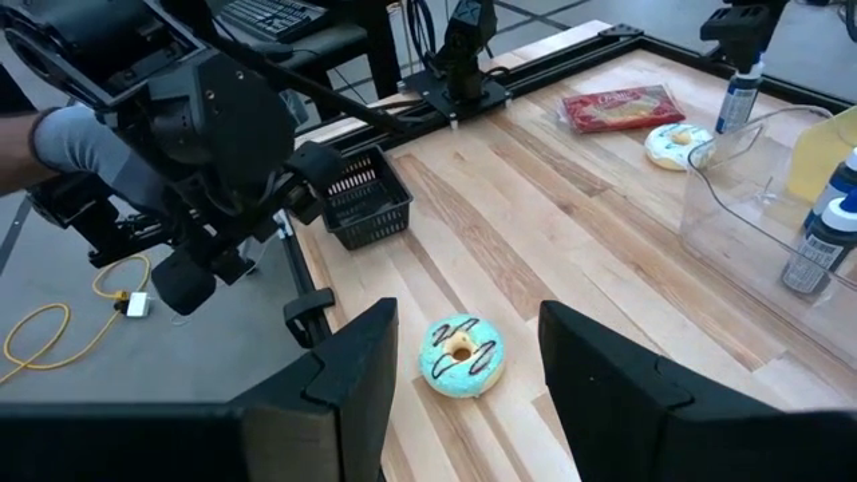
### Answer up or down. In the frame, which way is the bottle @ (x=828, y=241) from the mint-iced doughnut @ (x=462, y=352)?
up

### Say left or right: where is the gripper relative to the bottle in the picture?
left

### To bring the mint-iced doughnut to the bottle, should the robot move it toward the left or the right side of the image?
right

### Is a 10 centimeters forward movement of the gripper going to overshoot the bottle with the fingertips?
no

